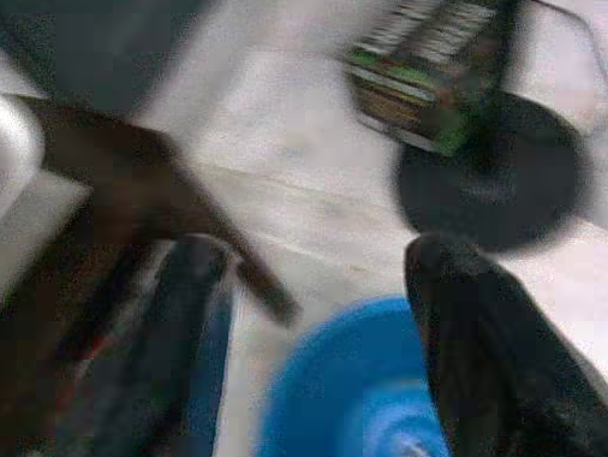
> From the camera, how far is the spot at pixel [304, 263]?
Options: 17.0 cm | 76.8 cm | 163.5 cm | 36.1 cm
76.8 cm
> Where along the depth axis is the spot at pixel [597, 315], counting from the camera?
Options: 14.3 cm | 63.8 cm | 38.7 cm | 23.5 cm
63.8 cm
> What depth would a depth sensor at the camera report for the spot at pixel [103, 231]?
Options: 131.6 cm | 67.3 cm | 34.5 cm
34.5 cm
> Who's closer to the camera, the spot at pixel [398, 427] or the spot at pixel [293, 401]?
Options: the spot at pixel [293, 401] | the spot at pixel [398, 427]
the spot at pixel [293, 401]
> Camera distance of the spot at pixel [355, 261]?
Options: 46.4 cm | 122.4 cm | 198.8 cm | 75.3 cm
75.3 cm
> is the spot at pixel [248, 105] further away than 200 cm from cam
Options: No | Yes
No
